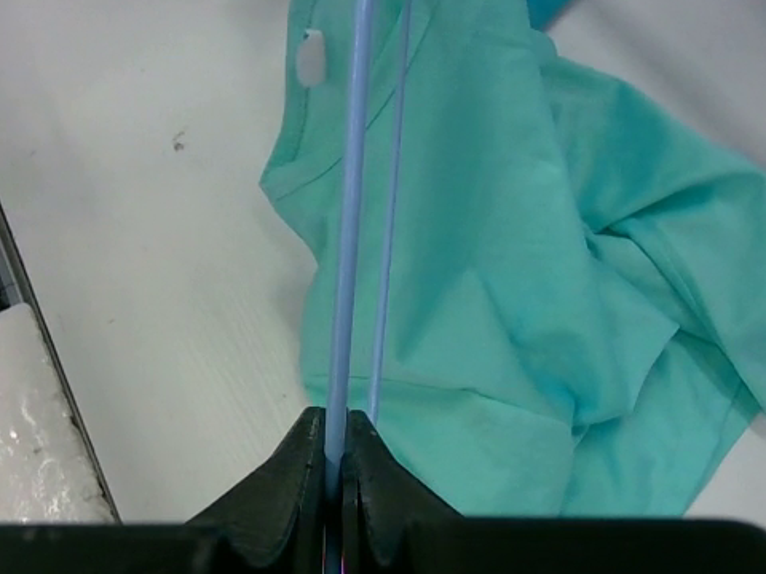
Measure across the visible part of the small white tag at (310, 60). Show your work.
Real size ~ 2.6 cm
Edge pixels: (310, 29), (310, 86)
Size in the image = 86 - 29 = 57 px
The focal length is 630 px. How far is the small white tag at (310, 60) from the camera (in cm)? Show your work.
Depth = focal length * real size / size in the image = 630 * 2.6 / 57 = 28.7 cm
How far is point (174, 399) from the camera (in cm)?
40.1
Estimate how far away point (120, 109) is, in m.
0.49
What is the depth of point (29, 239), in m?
0.46
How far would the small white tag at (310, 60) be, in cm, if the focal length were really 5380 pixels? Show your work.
Depth = focal length * real size / size in the image = 5380 * 2.6 / 57 = 245.4 cm
